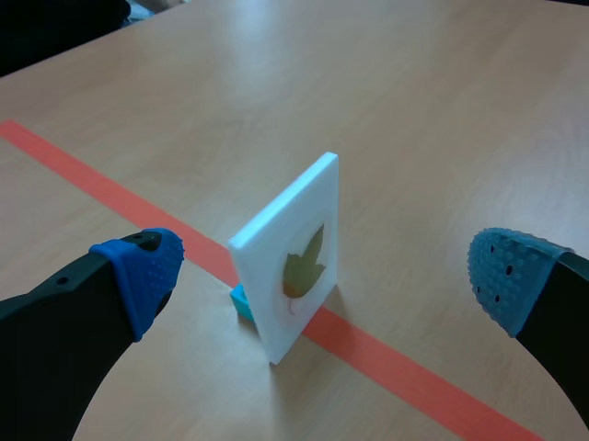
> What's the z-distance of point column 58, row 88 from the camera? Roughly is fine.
Seen from the camera, point column 58, row 88 lies at a depth of 38 centimetres.
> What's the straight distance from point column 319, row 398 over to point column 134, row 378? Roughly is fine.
The real-world distance between point column 319, row 398 and point column 134, row 378 is approximately 9 centimetres.
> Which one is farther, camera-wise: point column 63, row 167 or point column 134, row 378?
Looking at point column 63, row 167 and point column 134, row 378, the one further back is point column 63, row 167.
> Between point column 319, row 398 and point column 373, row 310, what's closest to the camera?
In the depth comparison of point column 319, row 398 and point column 373, row 310, the closer one is point column 319, row 398.
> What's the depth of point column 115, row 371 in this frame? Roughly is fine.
From the viewpoint of this photo, point column 115, row 371 is 18 centimetres away.
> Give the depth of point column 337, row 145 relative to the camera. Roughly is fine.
The estimated depth of point column 337, row 145 from the camera is 30 centimetres.
